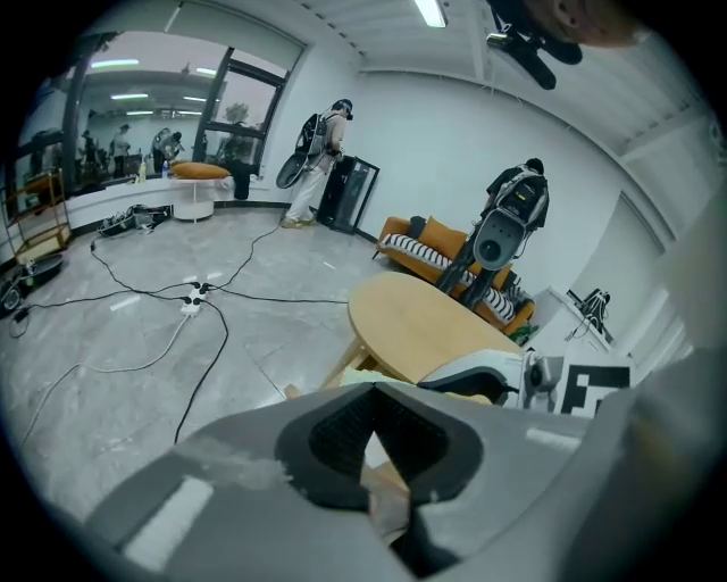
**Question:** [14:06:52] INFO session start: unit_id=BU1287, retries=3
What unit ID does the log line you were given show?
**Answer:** BU1287

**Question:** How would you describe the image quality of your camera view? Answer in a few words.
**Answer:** Fisheye-distorted, slightly soft, dark corners

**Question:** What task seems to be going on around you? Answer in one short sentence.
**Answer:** People wearing backpacks seem to be working at different spots in a room, perhaps recording handling tasks.

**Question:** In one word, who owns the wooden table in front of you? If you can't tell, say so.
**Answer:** Unknown

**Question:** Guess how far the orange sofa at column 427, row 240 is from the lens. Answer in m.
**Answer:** 1.9

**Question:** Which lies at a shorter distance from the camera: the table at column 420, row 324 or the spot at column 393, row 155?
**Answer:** table at column 420, row 324

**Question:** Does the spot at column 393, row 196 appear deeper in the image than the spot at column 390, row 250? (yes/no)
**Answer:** Yes.

